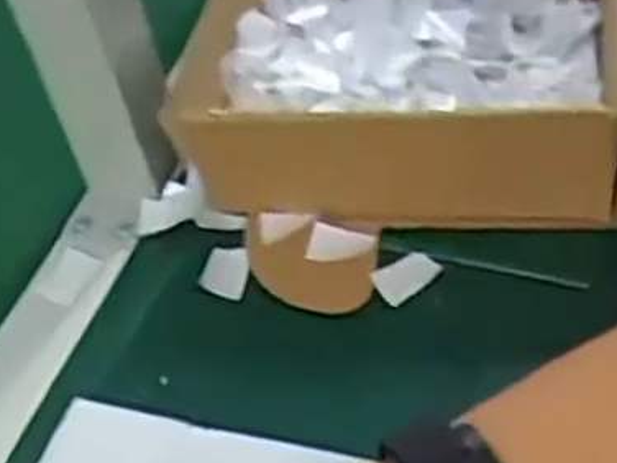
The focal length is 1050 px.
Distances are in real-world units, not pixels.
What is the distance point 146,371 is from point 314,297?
0.267ft

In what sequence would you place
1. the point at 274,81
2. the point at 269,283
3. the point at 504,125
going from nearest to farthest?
1. the point at 504,125
2. the point at 269,283
3. the point at 274,81

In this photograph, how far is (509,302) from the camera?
18.64 inches

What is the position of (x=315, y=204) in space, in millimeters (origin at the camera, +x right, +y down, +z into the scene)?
(4, -13, 509)

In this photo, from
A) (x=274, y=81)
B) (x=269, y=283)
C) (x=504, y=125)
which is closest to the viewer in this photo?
(x=504, y=125)

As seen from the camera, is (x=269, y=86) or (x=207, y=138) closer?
(x=207, y=138)

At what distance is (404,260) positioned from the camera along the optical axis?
0.49 metres

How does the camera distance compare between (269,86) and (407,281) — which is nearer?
(407,281)

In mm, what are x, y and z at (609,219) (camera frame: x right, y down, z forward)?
(141, -6, 484)

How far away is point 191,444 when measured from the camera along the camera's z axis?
1.459 ft

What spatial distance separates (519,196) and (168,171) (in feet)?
0.58

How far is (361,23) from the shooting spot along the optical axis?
1.973ft

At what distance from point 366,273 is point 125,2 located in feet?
0.55

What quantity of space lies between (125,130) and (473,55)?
0.19m

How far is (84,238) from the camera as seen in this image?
536 mm

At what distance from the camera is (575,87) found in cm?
53.3

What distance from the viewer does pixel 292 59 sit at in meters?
0.55

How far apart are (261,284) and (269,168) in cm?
5.4

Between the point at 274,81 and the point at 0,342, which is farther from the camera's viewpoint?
the point at 274,81

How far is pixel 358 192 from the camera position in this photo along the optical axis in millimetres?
496

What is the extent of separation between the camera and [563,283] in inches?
18.70

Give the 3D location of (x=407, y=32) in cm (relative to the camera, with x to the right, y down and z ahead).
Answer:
(5.7, -11.3, 59.0)

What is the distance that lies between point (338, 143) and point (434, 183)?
1.92 inches
